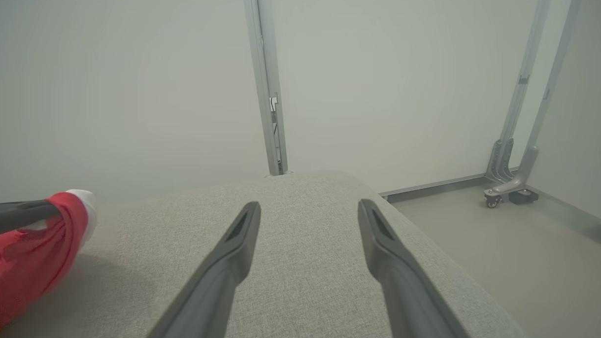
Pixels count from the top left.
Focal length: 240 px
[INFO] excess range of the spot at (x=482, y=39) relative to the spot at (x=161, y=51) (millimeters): 196
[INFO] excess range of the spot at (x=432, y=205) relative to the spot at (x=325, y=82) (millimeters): 250
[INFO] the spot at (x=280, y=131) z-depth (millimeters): 807
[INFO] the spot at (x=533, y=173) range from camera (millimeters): 904
